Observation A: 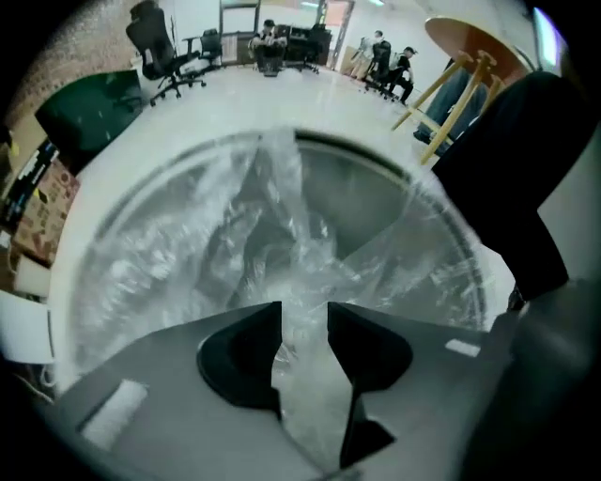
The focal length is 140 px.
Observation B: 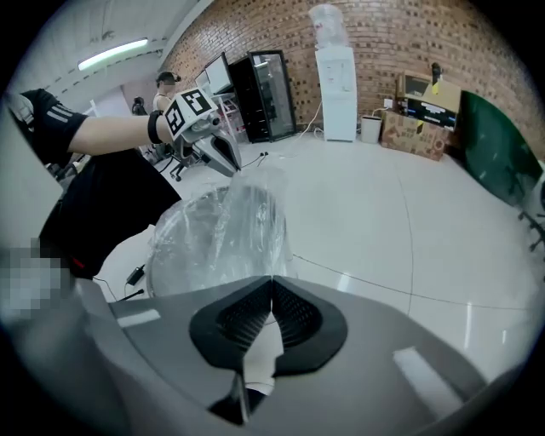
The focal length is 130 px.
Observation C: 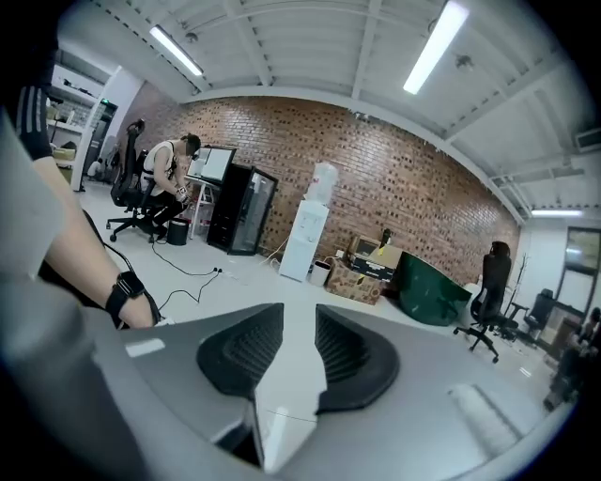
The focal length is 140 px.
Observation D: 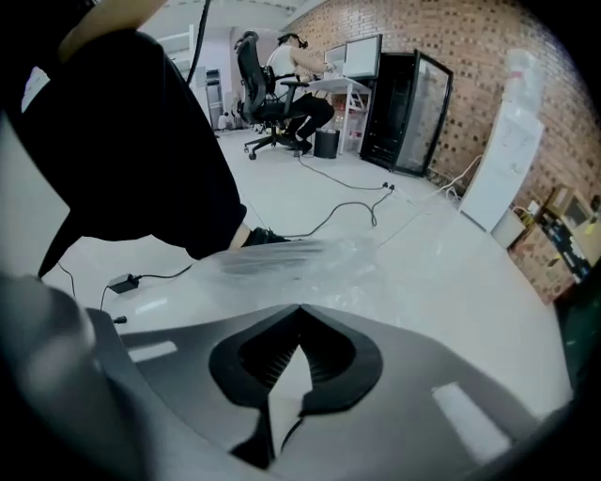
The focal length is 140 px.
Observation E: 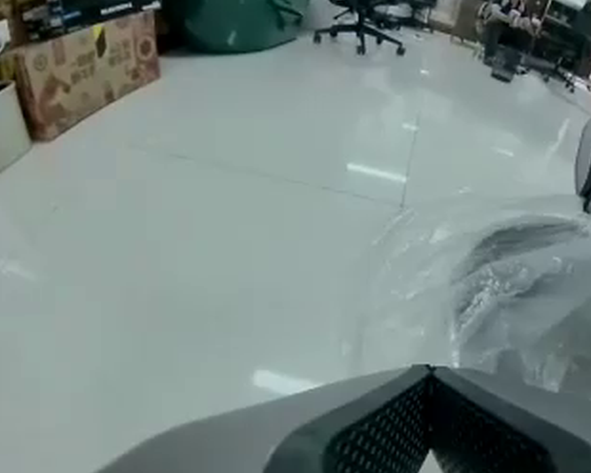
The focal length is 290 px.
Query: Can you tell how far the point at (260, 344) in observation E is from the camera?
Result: 44.7 cm
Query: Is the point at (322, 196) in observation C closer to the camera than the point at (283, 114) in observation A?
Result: no
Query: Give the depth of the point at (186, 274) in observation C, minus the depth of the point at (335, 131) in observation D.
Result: -16.9 cm
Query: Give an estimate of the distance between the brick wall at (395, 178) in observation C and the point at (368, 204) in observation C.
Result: 54.7 cm
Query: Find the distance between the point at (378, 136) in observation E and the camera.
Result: 89.1 cm
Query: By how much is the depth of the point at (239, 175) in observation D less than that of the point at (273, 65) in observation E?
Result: 55.9 cm
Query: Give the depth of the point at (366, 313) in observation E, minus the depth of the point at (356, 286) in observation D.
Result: 11.4 cm
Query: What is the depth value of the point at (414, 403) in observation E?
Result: 8.9 cm
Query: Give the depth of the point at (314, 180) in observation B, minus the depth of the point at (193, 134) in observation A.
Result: 29.1 cm
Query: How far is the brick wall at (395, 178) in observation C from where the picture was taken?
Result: 166.0 cm
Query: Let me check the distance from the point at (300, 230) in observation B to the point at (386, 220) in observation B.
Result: 37.0 cm
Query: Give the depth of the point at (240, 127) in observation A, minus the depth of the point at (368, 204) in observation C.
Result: -124.0 cm
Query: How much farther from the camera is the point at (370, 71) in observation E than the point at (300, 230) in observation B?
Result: 94.2 cm
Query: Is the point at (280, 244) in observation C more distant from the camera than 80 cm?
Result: yes
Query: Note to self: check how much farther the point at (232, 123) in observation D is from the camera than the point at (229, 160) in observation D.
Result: 271.5 cm
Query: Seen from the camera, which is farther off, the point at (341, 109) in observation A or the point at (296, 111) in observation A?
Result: the point at (341, 109) in observation A
